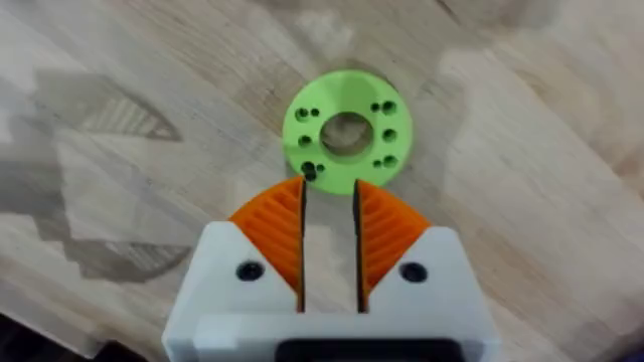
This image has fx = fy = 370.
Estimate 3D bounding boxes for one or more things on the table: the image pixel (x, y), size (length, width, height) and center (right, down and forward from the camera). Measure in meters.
- green plastic ring: [365, 94]; [0.088, 0.085, 0.019]; [0.017, -0.035, 0.263] m

